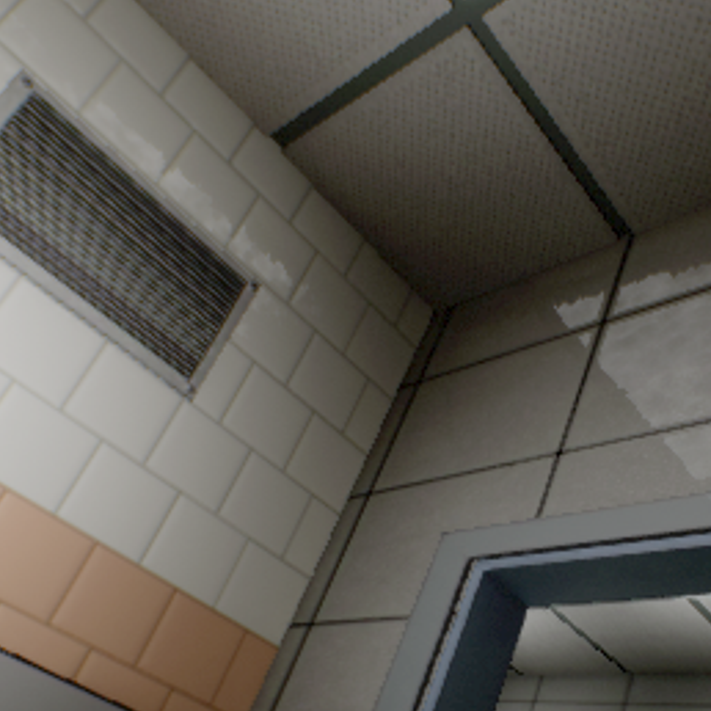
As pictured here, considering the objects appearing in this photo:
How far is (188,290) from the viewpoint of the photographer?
113 inches

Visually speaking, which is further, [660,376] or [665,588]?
[660,376]

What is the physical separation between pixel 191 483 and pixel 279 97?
1235mm

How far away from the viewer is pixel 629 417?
87.6 inches

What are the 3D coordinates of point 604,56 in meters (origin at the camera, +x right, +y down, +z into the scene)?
(0.68, -0.77, 2.46)

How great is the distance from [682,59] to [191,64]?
151cm

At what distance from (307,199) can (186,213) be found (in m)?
0.47

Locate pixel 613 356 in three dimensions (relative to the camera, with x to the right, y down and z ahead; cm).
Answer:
(73, 0, 246)

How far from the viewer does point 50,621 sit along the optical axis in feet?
7.76

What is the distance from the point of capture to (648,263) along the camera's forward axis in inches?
104

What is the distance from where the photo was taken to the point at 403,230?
3263 mm

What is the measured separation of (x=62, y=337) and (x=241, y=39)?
105 cm

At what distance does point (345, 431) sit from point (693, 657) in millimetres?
3165

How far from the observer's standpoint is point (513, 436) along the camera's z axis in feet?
8.38

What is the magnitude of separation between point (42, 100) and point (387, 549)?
1501 mm

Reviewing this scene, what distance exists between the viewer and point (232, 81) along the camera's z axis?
311 centimetres

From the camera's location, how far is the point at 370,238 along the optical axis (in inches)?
133

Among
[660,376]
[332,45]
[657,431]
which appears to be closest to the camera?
[657,431]

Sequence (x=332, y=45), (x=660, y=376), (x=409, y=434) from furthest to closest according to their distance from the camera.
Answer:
(x=409, y=434) → (x=332, y=45) → (x=660, y=376)

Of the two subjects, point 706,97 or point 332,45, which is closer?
point 706,97

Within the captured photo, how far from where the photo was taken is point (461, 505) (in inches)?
99.1

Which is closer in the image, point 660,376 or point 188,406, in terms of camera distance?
point 660,376

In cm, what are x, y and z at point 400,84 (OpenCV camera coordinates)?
(16, -76, 283)
